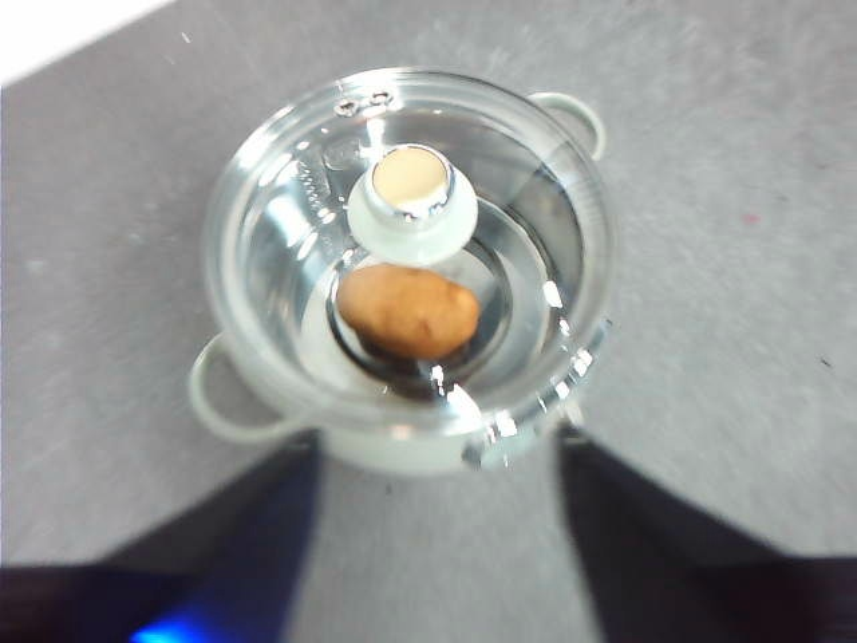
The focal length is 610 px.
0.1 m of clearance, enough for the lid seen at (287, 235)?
nope
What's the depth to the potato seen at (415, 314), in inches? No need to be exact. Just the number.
16
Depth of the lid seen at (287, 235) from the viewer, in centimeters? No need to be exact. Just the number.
40
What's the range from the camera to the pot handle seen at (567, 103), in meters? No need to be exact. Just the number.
0.42
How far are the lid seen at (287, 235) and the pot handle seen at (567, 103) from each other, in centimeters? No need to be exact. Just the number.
21
